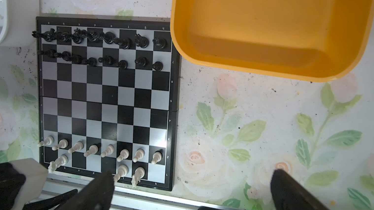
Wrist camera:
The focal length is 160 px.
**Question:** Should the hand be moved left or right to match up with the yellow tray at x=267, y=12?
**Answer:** right

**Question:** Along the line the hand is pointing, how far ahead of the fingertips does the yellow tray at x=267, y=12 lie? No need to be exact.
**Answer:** 0.23m

